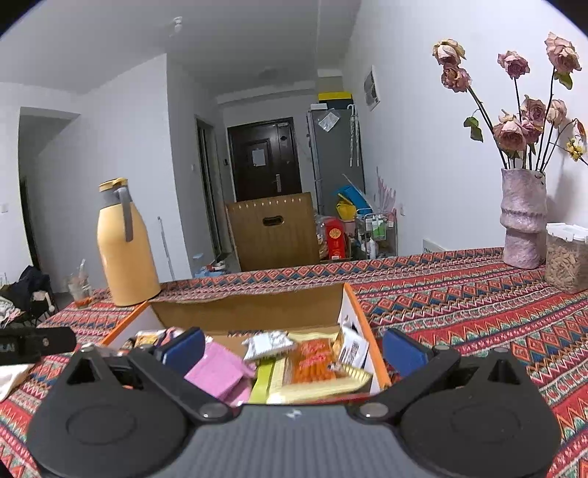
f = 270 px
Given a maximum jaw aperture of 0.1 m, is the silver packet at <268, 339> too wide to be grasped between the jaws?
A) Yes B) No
B)
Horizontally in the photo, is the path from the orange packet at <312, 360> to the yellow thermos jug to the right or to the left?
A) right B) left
B)
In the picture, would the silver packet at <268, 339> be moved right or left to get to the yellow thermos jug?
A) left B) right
A)
